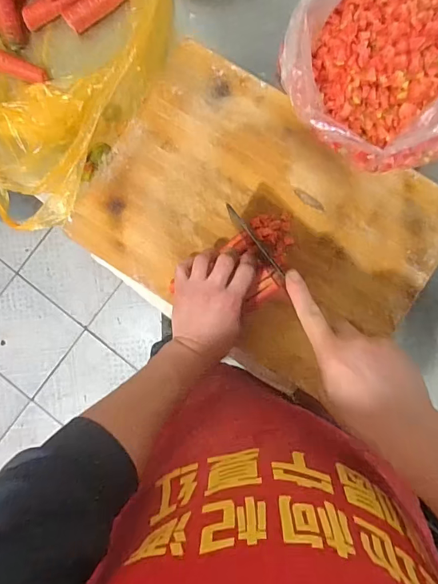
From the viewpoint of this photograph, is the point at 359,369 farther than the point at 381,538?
Yes

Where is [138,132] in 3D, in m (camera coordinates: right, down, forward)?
(-0.107, -0.211, 0.525)

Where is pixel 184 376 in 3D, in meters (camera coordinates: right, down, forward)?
(-0.038, 0.089, 0.446)

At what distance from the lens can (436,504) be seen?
31.8 centimetres

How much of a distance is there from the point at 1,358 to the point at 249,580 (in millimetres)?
1371

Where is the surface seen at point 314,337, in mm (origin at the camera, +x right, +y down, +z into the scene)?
(86, 41, 379)

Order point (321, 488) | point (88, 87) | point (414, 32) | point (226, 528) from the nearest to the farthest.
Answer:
point (226, 528) < point (321, 488) < point (414, 32) < point (88, 87)

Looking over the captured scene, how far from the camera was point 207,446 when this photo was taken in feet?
1.35

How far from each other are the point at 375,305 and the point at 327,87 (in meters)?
0.27

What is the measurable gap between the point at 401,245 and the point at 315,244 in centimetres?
10.6

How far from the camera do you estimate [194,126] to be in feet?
1.73

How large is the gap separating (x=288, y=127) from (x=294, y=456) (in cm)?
39.2

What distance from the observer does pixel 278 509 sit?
12.23 inches

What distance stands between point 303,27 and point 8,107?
380 millimetres

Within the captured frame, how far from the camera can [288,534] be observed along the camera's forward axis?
11.33 inches

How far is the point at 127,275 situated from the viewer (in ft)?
1.77

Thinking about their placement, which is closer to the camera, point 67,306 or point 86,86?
point 86,86

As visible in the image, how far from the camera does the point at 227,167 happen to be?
1.736ft

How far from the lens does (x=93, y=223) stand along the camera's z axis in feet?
1.76

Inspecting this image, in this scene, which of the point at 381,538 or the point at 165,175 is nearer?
the point at 381,538

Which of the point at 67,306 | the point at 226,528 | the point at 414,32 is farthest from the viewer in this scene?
the point at 67,306

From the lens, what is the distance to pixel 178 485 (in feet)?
1.23

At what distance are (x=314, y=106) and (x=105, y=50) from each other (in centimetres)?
31.9
